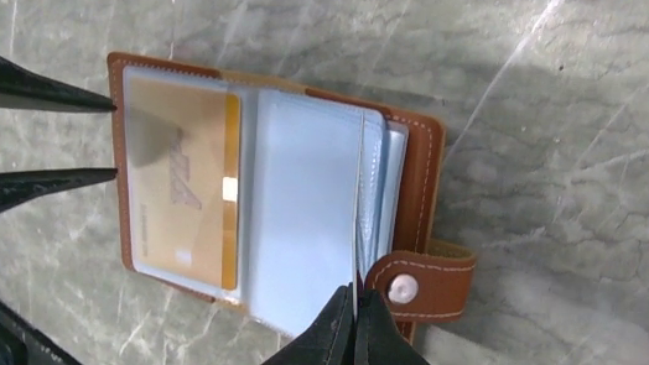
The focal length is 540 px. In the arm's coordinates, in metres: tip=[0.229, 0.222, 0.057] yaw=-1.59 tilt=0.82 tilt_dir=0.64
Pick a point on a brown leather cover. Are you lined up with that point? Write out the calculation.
Brown leather cover: at (422, 257)
Spot straight below the gripper: (430, 261)
Gap right in the picture ≈ 0.010 m
Gap up in the picture ≈ 0.008 m
Picture right, in the arm's axes = (cos(yaw), sin(yaw)) = (cos(-1.59), sin(-1.59)) = (-0.019, -1.000)
Picture up, in the arm's axes = (-sin(yaw), cos(yaw)) = (1.000, -0.019)
Move = gap right * picture right + gap up * picture up = 0.010 * (-0.019, -1.000) + 0.008 * (1.000, -0.019) = (0.008, -0.010) m
New position = tip + move = (0.229, 0.222) + (0.008, -0.010) = (0.237, 0.212) m
Length of the move = sqrt(0.008^2 + (-0.010)^2) = 0.013 m
Lined up (within 0.02 m)? 0.013 < 0.02, so yes
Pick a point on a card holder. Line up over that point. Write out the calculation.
Card holder: at (394, 172)
Spot straight below the gripper: (430, 261)
Gap right in the picture ≈ -0.008 m
Gap up in the picture ≈ 0.031 m
Picture right, in the arm's axes = (cos(yaw), sin(yaw)) = (cos(-1.59), sin(-1.59)) = (-0.019, -1.000)
Picture up, in the arm's axes = (-sin(yaw), cos(yaw)) = (1.000, -0.019)
Move = gap right * picture right + gap up * picture up = -0.008 * (-0.019, -1.000) + 0.031 * (1.000, -0.019) = (0.031, 0.007) m
New position = tip + move = (0.229, 0.222) + (0.031, 0.007) = (0.260, 0.229) m
Length of the move = sqrt(0.031^2 + 0.007^2) = 0.032 m
Lined up before moving (within 0.02 m)? 0.032 >= 0.02, so no
